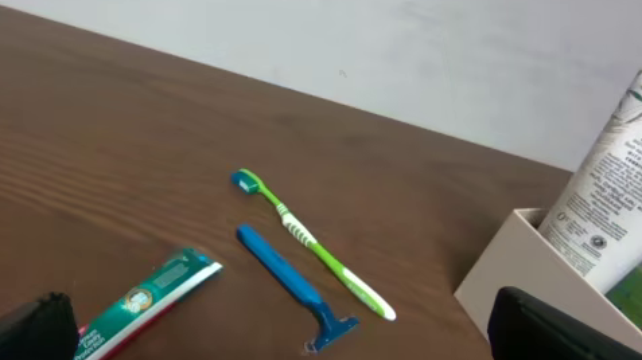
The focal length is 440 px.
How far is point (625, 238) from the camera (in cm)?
25.4
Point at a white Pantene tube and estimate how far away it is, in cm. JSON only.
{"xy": [629, 198], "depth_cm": 25.6}
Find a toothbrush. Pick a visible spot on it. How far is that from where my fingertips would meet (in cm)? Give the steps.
Where the fingertips would meet: at (268, 312), depth ≈ 9.5 cm
Toothbrush: at (244, 177), depth ≈ 40.0 cm
Forward = object depth − fingertip depth = 40.0 − 9.5 = 30.5 cm
Right of the fingertips ≈ -2.5 cm
Down from the fingertips ≈ -1.6 cm
Total distance = √(forward² + right² + down²) = √(30.5² + (-2.5)² + (-1.6)²) = 30.6 cm
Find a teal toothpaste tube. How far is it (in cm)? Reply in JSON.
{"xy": [190, 266], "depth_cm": 29.8}
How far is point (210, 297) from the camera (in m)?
0.295
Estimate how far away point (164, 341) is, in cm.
26.0
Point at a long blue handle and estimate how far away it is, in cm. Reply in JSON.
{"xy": [300, 289], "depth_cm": 29.9}
